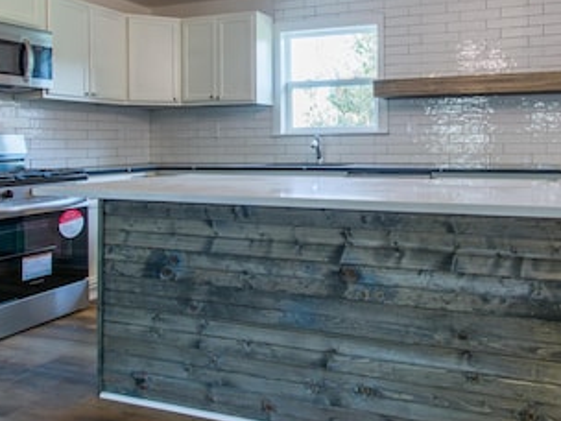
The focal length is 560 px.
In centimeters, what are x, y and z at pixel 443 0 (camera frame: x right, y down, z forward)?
(129, -166, 418)

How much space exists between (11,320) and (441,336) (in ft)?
8.73

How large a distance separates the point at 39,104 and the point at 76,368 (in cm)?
232

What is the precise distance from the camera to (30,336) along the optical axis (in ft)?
11.7

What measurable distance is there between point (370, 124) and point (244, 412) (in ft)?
9.39

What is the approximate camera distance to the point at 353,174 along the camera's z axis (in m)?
4.15

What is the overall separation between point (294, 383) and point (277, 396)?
0.09 meters

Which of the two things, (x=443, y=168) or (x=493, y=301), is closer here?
(x=493, y=301)

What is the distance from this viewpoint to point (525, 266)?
5.76 feet

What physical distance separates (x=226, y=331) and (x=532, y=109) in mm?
2940

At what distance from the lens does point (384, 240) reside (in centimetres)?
197

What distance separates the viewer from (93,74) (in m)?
4.57

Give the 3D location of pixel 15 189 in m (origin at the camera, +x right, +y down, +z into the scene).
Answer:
(-1.53, -0.14, 3.55)

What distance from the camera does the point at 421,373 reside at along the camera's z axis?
197 centimetres

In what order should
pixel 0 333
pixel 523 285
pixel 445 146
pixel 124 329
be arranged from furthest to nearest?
pixel 445 146
pixel 0 333
pixel 124 329
pixel 523 285

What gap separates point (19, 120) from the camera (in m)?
4.39

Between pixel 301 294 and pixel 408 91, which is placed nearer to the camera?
pixel 301 294

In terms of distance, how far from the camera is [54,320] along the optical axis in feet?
12.7

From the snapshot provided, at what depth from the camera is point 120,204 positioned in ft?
8.37

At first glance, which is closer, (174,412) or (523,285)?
(523,285)

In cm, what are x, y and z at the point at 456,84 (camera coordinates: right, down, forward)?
(126, -90, 381)

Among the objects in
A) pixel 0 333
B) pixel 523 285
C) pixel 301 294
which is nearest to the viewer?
pixel 523 285

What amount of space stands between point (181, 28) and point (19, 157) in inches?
66.5
